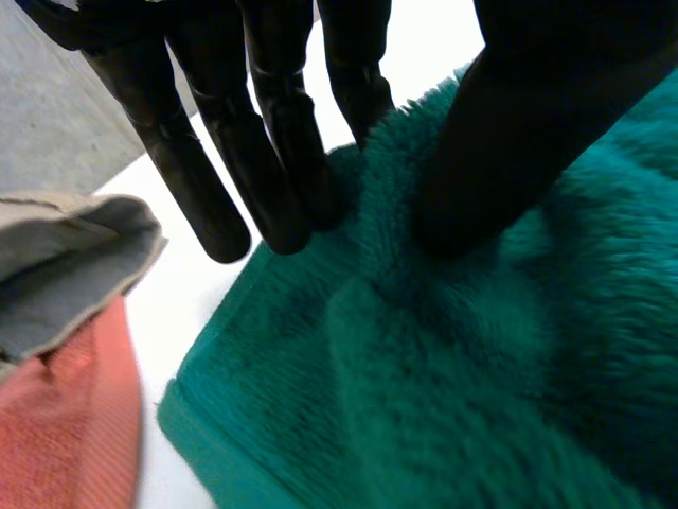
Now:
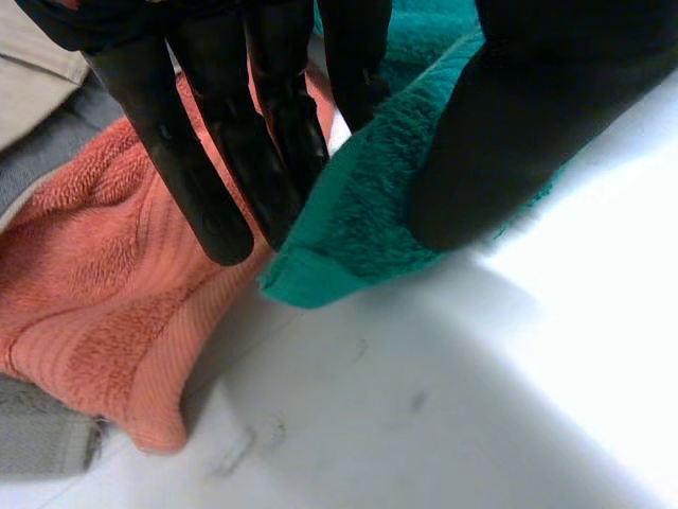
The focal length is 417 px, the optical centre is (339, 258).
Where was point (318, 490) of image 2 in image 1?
out of view
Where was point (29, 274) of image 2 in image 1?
out of view
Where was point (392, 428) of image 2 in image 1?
out of view
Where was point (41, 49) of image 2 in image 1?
out of view
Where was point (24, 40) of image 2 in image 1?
out of view
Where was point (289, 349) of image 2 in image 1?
out of view
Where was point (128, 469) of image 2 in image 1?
out of view
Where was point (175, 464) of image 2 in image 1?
out of view
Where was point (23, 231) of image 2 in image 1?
out of view
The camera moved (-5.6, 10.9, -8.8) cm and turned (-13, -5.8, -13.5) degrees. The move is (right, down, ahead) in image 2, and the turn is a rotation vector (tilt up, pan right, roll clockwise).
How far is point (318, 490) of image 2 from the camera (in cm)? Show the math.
Same point in image 1: out of view, so can't triangulate
Depth ≈ 14.8 cm
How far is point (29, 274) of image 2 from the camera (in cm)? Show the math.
Same point in image 1: out of view, so can't triangulate
Depth ≈ 17.4 cm
